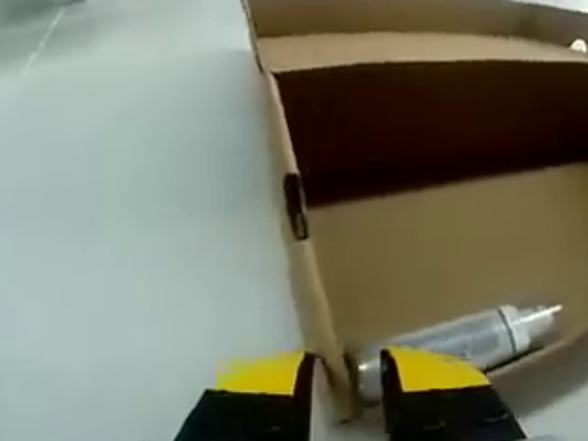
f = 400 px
Q: depth of the spot at (262, 378)
(Unit: inches) Answer in a sentence.
A: Its depth is about 3.8 inches.
Q: If I drew a straight line from the spot at (271, 284) to the spot at (476, 229), how long would it be in inches? Answer in a sentence.
A: They're about 5.2 inches apart.
Q: I'm trying to figure out how much farther back the spot at (271, 284) is than the spot at (235, 413). Any idea in inches? Tell me briefly.
A: Close to 5.5 inches.
Q: How far from the camera would you say the spot at (453, 248) is in inches? Tell me briefly.
A: Estimated at 9.0 inches.
Q: camera to the spot at (476, 229) distance pls
(Unit: inches) Tell me briefly.
A: Maybe 9.2 inches.
Q: Give the range difference of the spot at (149, 199) relative to the spot at (464, 316). (Unit: inches) Answer in a sentence.
A: That's about 1.7 inches.
